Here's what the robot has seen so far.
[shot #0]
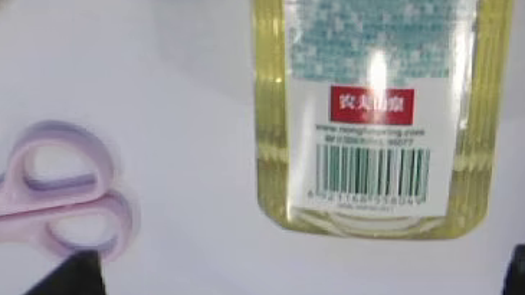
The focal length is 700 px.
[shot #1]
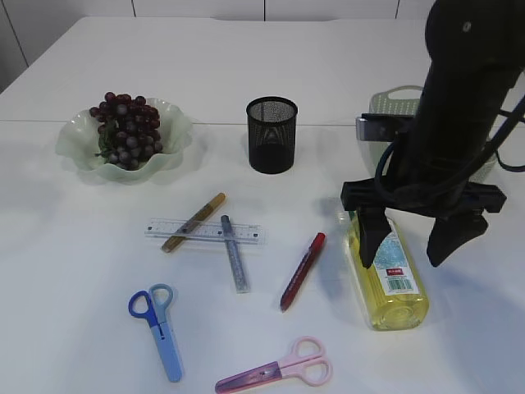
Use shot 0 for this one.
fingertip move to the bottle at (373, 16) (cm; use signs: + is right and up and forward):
1.6, 3.3, 4.0
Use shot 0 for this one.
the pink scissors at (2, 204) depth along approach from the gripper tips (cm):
11.6
